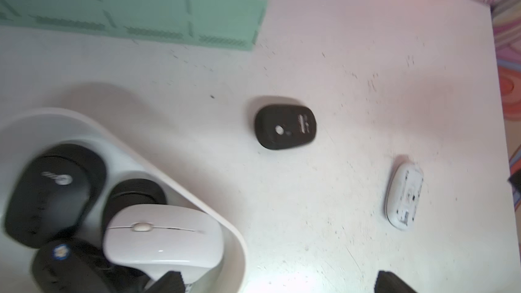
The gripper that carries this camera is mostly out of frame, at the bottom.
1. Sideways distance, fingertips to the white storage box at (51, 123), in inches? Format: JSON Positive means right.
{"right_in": -8.6}
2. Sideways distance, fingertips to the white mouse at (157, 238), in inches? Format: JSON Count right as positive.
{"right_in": -4.2}
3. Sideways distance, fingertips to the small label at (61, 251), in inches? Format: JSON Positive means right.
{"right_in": -7.8}
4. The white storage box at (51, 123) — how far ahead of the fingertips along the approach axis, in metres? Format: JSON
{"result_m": 0.132}
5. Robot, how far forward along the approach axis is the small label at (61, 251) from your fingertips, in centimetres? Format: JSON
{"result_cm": 7.3}
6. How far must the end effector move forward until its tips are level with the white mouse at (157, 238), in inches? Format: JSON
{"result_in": 3.0}
